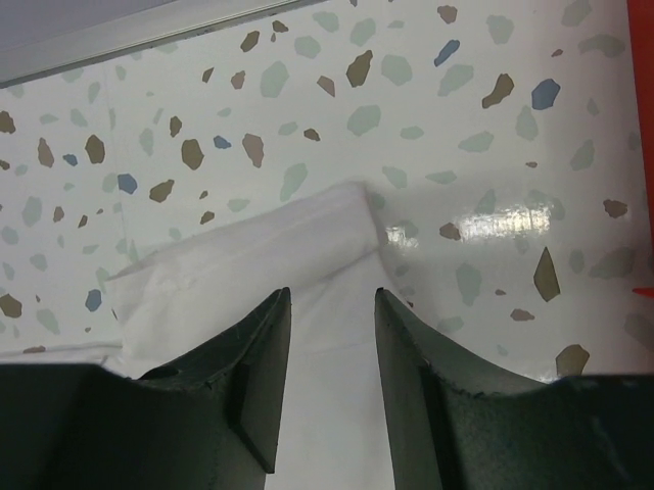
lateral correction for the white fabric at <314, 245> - left
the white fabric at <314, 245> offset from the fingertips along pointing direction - 65 millimetres
